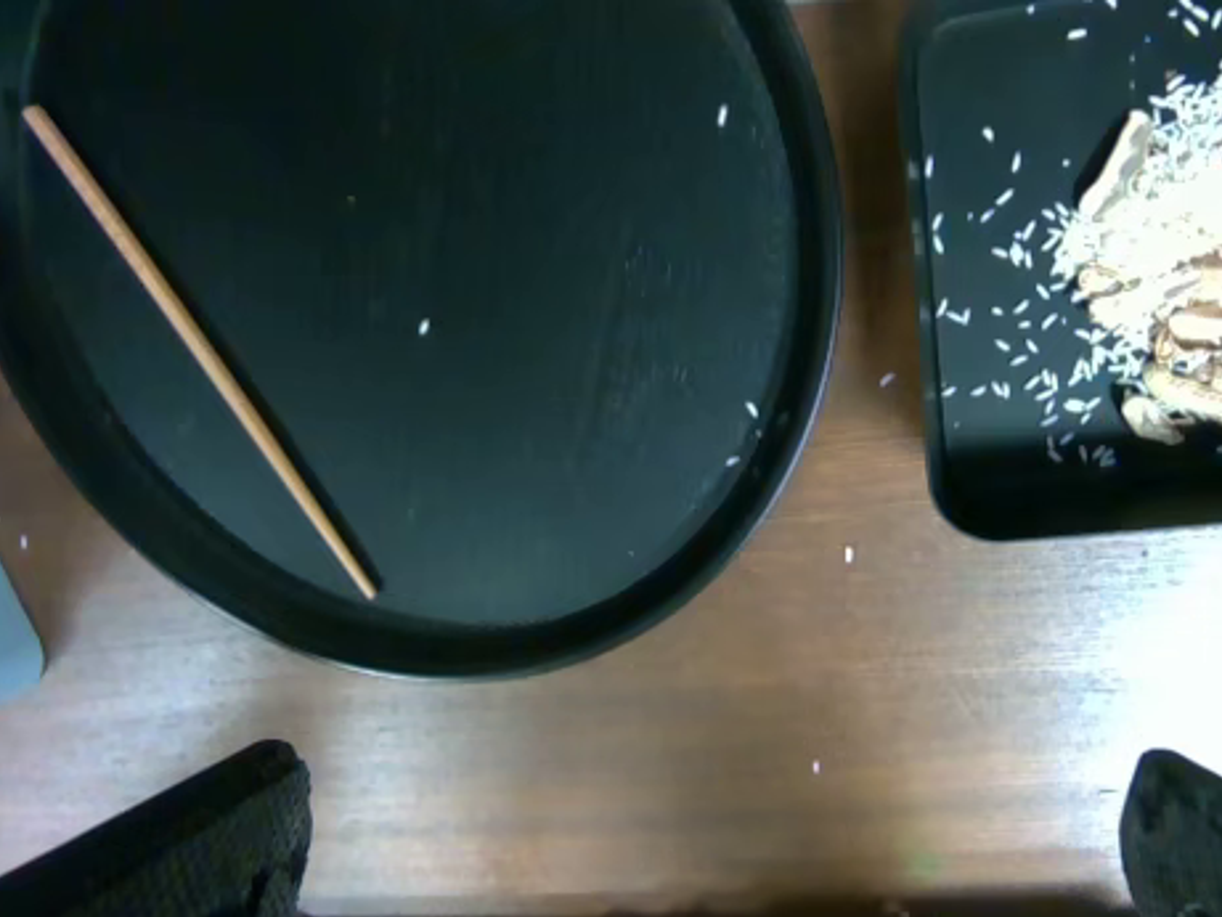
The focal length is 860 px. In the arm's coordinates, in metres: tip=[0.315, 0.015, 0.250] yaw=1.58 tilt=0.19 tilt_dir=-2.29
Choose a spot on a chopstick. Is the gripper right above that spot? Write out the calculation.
Chopstick: pixel (56, 144)
Spot straight below the gripper: (806, 378)
Error right in the picture ≈ -0.312 m
Error up in the picture ≈ 0.087 m
Picture right, in the arm's axes = (cos(yaw), sin(yaw)) = (cos(1.58), sin(1.58)) = (-0.009, 1.000)
Picture up, in the arm's axes = (-sin(yaw), cos(yaw)) = (-1.000, -0.009)
Move = error right × picture right + error up × picture up = -0.312 × (-0.009, 1.000) + 0.087 × (-1.000, -0.009) = (-0.084, -0.313) m
New position = tip + move = (0.315, 0.015) + (-0.084, -0.313) = (0.231, -0.298) m
Length of the move = √((-0.084)² + (-0.313)²) = 0.324 m
Lined up (within 0.02 m)? 0.324 ≥ 0.02, so no
